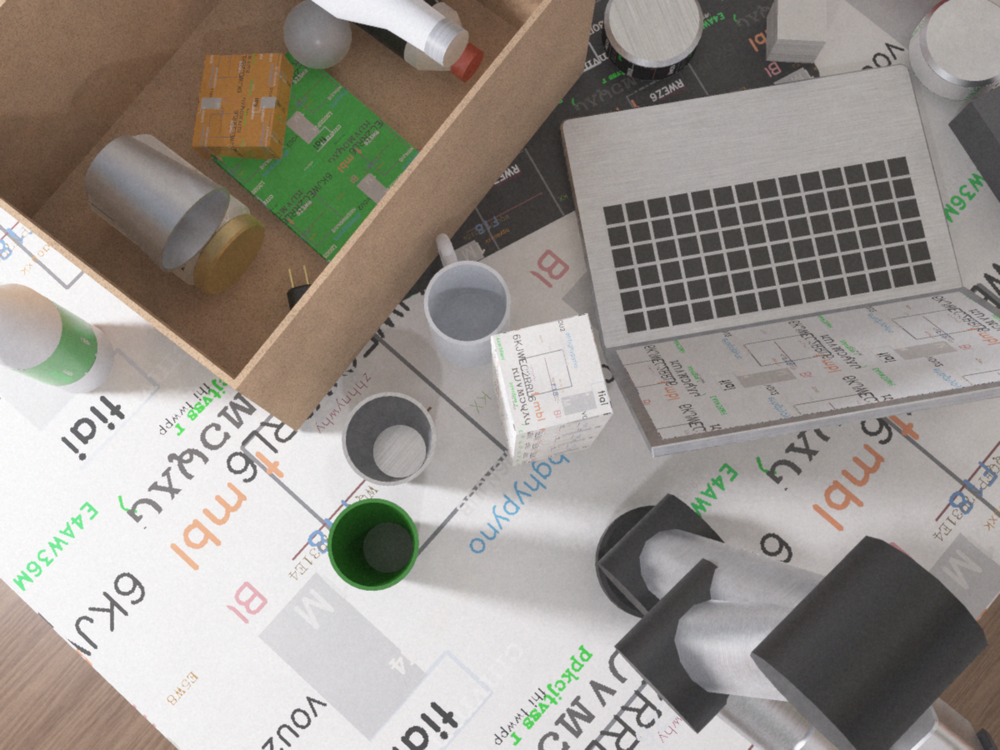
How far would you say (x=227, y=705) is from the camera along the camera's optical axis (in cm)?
90.7

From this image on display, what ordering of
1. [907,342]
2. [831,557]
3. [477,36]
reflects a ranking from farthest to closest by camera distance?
1. [477,36]
2. [831,557]
3. [907,342]

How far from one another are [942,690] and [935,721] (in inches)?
6.65

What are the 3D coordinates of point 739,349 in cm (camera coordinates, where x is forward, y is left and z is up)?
(89.7, -19.0, 2.0)

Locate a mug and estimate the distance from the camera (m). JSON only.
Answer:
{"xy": [466, 307], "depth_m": 0.959}

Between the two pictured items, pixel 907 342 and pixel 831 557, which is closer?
pixel 907 342

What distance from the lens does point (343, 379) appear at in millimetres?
953

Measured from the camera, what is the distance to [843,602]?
18.98 inches

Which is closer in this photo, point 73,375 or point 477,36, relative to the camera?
point 73,375

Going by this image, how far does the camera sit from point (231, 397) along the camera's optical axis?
950 millimetres

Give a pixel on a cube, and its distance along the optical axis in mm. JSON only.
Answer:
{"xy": [796, 30], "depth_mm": 958}

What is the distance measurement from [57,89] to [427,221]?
30.9cm

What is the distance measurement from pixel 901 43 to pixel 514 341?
1.683ft

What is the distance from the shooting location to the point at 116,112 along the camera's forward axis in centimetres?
97.7

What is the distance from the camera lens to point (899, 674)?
0.47 meters

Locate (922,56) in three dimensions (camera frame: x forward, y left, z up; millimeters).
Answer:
(971, -361, 273)

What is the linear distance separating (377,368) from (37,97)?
33.7cm

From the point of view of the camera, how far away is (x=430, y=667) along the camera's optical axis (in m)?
0.91

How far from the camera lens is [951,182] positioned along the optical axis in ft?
3.22
